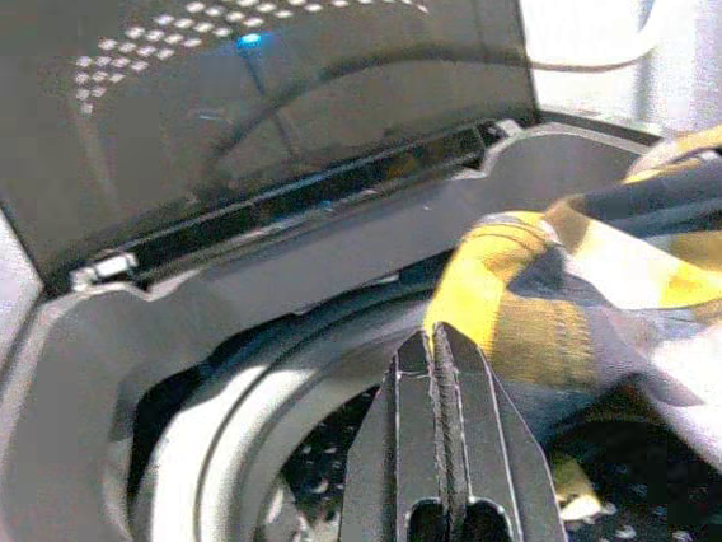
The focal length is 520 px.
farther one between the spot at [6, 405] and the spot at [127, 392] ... spot at [127, 392]
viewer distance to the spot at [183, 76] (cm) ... 37.1
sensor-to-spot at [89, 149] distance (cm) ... 37.4
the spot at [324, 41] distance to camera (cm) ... 39.1
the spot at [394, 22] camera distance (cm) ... 40.1
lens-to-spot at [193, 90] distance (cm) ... 37.7
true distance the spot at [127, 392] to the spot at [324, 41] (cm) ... 30.3
